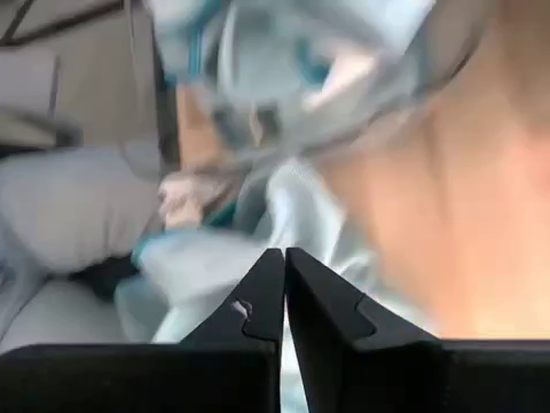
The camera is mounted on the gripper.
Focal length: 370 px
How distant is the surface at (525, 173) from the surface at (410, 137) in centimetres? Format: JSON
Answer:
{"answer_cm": 6.9}
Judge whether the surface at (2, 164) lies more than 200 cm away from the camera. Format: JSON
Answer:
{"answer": false}
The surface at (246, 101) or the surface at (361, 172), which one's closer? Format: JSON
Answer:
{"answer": "surface at (246, 101)"}
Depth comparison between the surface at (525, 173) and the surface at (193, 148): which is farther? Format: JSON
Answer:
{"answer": "surface at (193, 148)"}
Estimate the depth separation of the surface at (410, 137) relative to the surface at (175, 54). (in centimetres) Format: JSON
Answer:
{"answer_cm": 4.6}
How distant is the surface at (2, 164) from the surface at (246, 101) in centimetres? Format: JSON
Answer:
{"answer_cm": 63.3}
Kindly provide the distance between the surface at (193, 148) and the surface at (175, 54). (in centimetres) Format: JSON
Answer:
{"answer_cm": 10.0}
